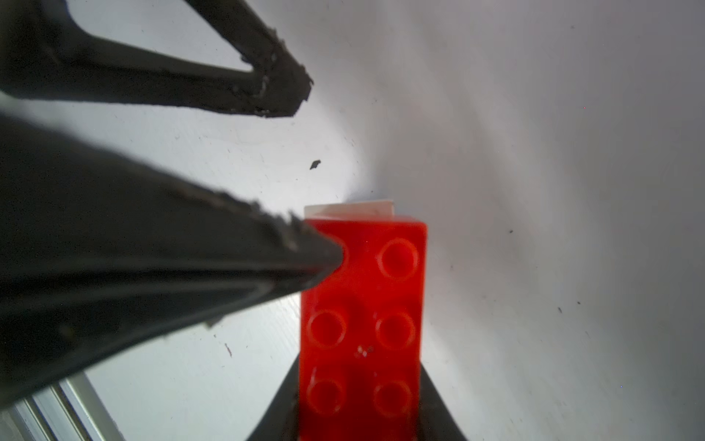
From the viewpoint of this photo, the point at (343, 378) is 6.3 cm away.
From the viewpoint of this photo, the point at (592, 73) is 14.2 cm away.
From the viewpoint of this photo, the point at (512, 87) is 14.6 cm away.
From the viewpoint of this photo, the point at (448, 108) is 15.0 cm away.
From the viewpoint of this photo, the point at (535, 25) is 14.4 cm away.
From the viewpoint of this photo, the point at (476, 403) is 16.0 cm away.
